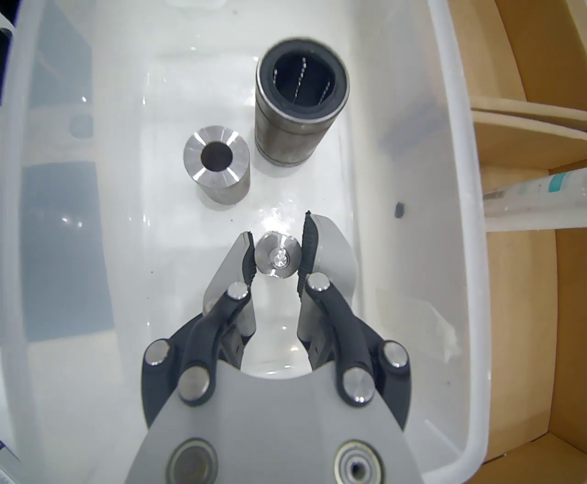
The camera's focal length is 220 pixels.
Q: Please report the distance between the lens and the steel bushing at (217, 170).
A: 13.3 centimeters
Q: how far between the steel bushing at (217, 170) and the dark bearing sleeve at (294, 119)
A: 5.4 centimeters
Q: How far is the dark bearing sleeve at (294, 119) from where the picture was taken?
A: 11.3 centimeters
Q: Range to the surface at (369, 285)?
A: 17.9 centimeters
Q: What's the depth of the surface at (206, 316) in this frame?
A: 7.7 centimeters
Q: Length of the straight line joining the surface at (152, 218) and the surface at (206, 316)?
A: 12.6 centimeters
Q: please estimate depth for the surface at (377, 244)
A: 16.6 centimeters
